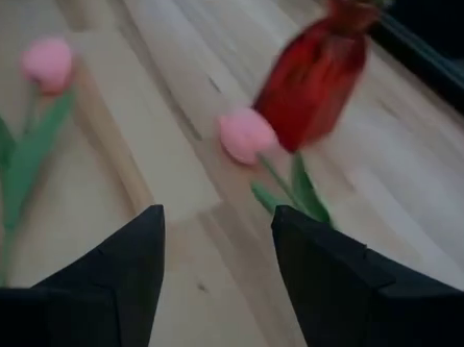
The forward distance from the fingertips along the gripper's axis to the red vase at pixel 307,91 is 13.0 centimetres.
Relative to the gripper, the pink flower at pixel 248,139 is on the right.
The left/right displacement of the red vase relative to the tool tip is 6.6 centimetres to the right.
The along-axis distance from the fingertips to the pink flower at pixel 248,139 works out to 12.7 centimetres.
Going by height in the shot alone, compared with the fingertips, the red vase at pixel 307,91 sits higher.
